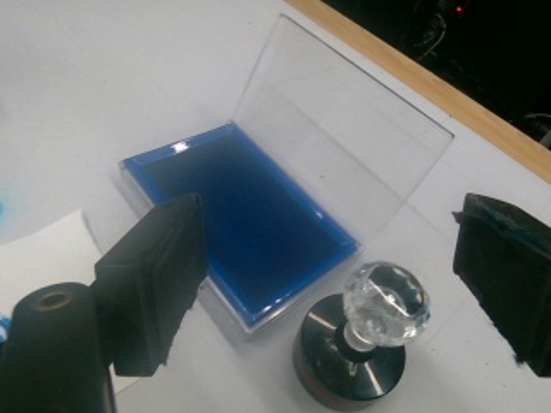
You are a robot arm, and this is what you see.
If you covered the half of the photo that does show the faceted crystal knob, which half would stay visible, left or right?
(A) left (B) right
A
If this photo were rotated a quarter turn clockwise, which part would the faceted crystal knob end up in, bottom or top?
(A) top (B) bottom
B
